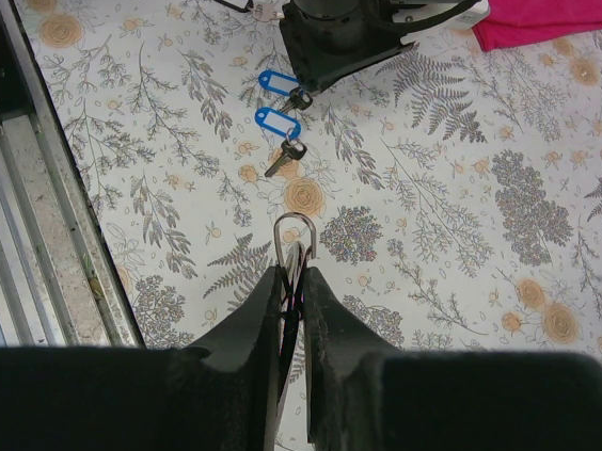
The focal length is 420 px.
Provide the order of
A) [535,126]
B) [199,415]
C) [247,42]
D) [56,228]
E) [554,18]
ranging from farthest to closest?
[554,18]
[535,126]
[247,42]
[56,228]
[199,415]

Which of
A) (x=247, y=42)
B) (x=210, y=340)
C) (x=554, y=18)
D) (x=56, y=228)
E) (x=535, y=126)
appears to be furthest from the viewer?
(x=554, y=18)

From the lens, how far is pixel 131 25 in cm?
41.9

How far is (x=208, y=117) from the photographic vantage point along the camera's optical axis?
408 millimetres

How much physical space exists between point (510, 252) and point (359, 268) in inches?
6.56

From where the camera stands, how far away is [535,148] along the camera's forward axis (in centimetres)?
47.6

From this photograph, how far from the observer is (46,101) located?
383 millimetres

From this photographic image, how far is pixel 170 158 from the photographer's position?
1.277 feet

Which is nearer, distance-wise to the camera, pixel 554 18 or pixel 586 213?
pixel 586 213

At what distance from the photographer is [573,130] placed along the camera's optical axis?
0.494 meters

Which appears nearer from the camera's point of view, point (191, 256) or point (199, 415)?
point (199, 415)

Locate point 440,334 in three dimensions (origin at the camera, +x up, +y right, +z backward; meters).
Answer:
(-0.102, 0.131, -0.394)

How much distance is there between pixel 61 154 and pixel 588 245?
1.780ft

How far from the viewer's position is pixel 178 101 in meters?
0.406

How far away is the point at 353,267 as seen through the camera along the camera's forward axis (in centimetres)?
39.6

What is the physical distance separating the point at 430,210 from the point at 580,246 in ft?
0.578

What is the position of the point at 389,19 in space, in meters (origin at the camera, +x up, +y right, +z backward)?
(0.139, 0.059, -0.280)

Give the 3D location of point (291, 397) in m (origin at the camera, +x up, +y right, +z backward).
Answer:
(-0.046, -0.002, -0.113)

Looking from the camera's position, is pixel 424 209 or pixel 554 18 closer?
pixel 424 209

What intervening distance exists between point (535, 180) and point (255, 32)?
1.141 feet

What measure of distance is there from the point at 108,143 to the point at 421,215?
0.310m

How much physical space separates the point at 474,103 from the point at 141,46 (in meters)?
0.366

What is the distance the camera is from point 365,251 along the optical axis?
1.318ft
